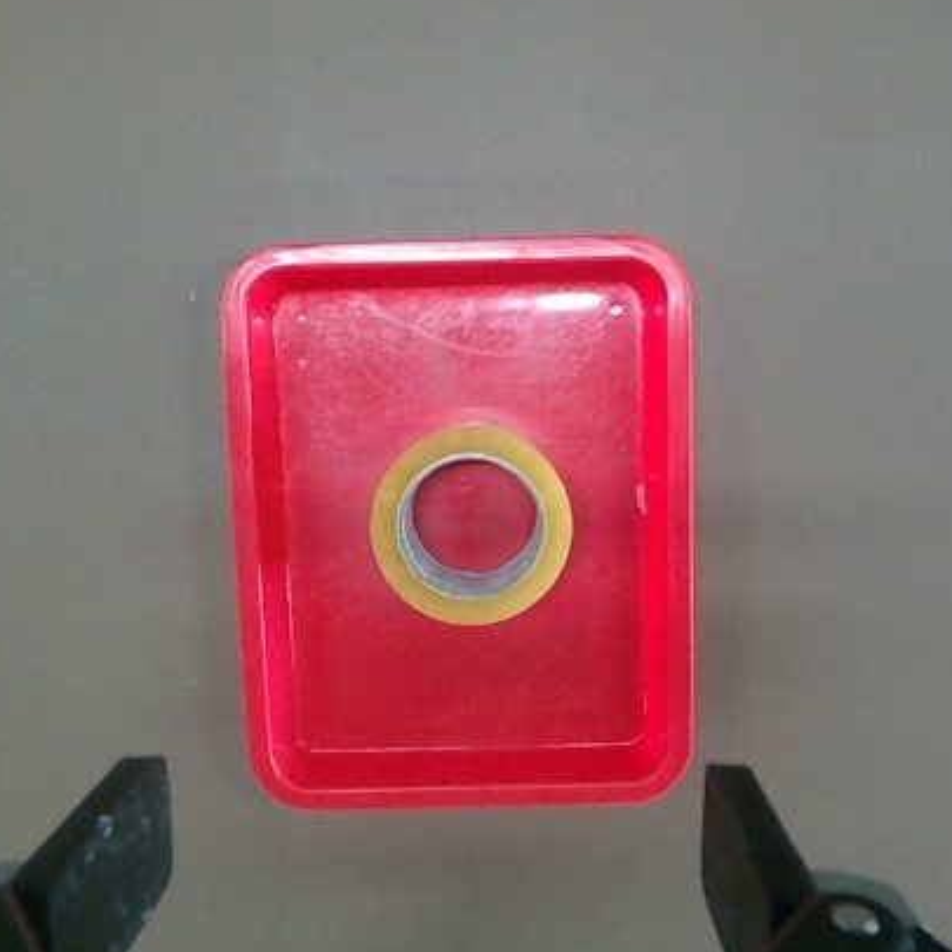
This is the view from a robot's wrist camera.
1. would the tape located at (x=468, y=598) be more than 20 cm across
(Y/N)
N
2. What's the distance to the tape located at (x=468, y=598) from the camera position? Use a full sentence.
From where the picture was taken, the tape located at (x=468, y=598) is about 20.0 in away.
